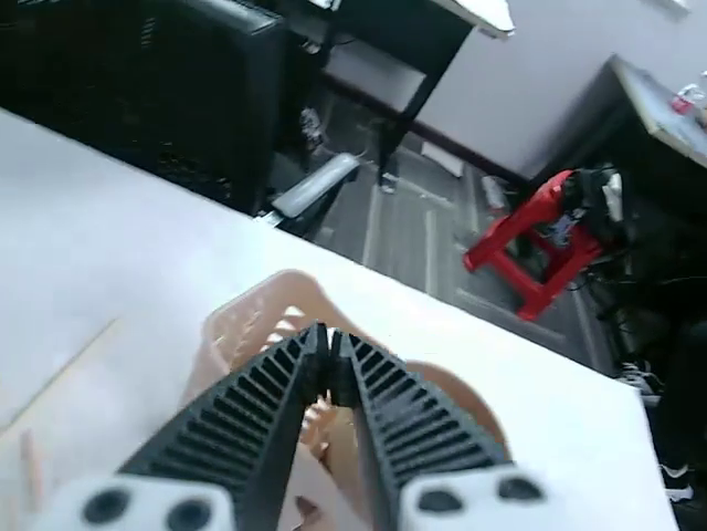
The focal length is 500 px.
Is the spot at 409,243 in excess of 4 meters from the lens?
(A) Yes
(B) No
B
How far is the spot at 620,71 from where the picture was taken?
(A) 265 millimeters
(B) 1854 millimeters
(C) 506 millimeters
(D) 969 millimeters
B
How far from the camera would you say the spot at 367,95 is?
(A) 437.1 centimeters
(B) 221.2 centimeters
B
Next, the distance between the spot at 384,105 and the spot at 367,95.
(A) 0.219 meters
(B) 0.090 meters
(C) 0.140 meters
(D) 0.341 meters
B
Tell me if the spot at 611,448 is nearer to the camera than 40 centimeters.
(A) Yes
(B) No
B
